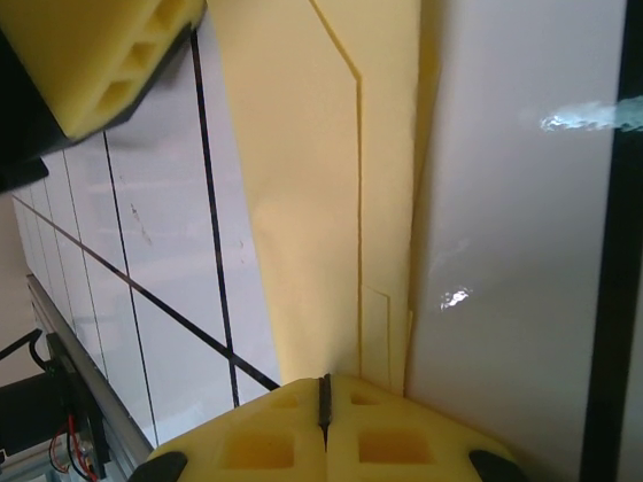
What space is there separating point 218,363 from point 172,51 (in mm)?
94

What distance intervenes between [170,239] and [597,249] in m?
0.14

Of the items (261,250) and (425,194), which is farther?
(261,250)

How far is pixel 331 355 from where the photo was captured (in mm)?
92

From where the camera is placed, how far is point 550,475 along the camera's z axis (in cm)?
6.3

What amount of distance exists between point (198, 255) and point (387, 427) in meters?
0.09

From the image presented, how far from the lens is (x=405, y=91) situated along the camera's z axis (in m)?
0.07

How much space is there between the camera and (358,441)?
67 mm

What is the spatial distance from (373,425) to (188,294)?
0.333 ft

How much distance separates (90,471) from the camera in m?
0.41

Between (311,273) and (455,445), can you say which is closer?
(455,445)

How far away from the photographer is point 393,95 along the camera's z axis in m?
0.07

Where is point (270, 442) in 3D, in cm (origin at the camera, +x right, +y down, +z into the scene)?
(-0.8, 3.1, 7.0)

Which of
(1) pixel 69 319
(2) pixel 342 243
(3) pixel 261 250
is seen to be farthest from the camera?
(1) pixel 69 319

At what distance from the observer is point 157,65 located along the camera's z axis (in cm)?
10.8

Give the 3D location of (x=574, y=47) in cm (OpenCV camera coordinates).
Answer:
(2.8, -2.1, 4.9)

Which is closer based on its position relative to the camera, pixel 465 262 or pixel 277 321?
pixel 465 262

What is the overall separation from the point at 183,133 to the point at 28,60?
0.148ft

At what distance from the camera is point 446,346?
0.237 feet

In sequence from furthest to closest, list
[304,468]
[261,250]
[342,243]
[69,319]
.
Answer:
[69,319], [261,250], [342,243], [304,468]

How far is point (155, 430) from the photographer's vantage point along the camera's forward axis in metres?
0.24

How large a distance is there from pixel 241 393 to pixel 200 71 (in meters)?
0.09

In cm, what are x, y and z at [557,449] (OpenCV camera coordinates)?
(3.2, 2.8, 6.1)
